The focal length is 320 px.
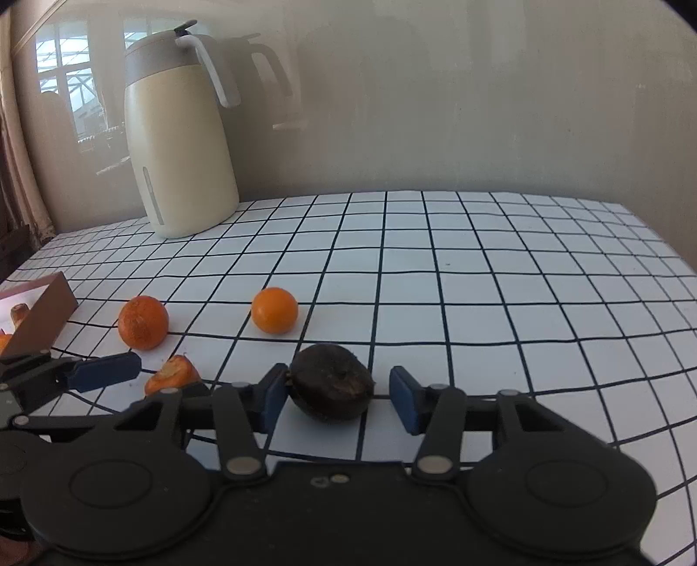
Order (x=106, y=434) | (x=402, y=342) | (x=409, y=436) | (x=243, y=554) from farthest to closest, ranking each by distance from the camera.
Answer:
(x=402, y=342), (x=409, y=436), (x=106, y=434), (x=243, y=554)

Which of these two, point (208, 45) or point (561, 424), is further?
point (208, 45)

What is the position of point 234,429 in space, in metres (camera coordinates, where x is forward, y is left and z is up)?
(0.069, 0.025, -0.031)

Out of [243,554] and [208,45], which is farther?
[208,45]

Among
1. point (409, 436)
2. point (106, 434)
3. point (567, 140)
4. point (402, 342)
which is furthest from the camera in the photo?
point (567, 140)

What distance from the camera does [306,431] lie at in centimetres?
15.4

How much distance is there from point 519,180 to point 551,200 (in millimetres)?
54

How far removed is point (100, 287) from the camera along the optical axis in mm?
307

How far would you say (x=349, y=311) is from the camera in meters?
0.227

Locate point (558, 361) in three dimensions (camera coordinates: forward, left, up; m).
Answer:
(0.164, -0.133, -0.040)

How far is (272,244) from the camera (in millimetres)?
325

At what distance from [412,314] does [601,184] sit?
41.2 cm

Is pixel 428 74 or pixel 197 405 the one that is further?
pixel 428 74

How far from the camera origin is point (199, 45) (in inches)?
9.81

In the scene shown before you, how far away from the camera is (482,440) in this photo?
133 mm

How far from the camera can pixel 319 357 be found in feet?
0.456

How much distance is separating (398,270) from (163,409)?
21.6 centimetres

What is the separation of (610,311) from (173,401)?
0.277 metres

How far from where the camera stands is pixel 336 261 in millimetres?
283

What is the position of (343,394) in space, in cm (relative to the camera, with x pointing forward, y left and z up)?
(12.7, -0.1, -4.0)

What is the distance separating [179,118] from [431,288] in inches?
12.73

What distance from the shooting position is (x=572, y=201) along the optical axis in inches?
13.83

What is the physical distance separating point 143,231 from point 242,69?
27.8cm
